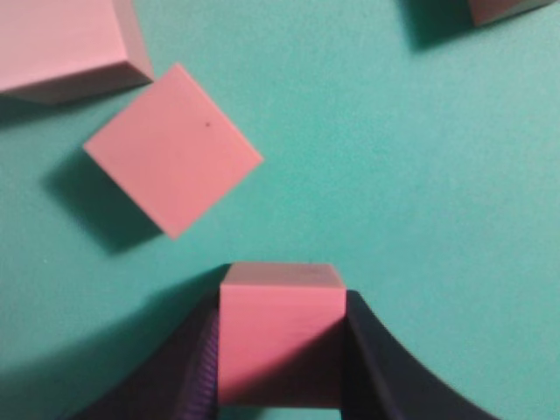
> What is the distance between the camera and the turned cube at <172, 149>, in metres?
0.101 metres
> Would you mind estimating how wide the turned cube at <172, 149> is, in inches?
1.2 inches
